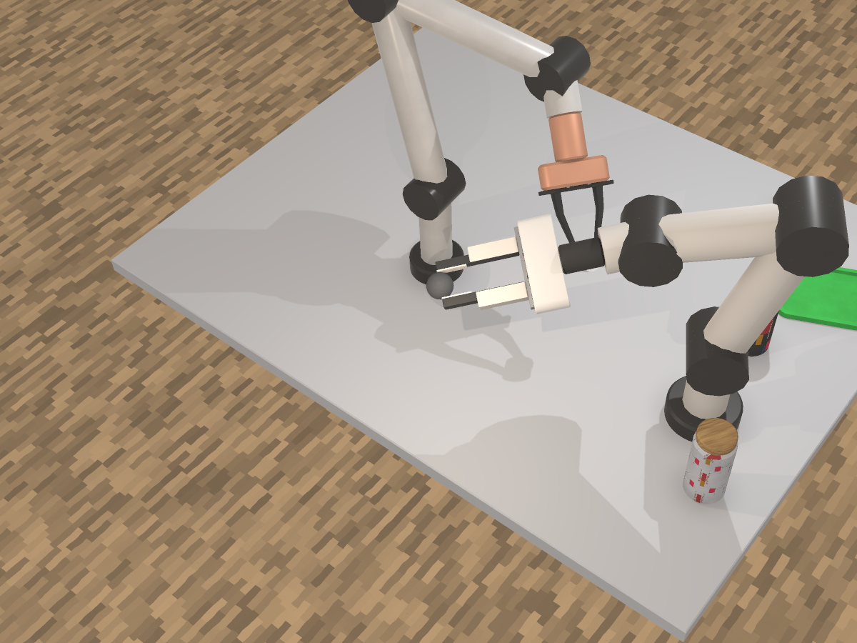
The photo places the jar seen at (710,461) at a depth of 5.4 ft.
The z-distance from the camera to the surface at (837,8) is 12.7 ft.
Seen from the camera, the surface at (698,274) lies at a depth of 6.7 ft.
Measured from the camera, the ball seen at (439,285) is 5.6 ft away.
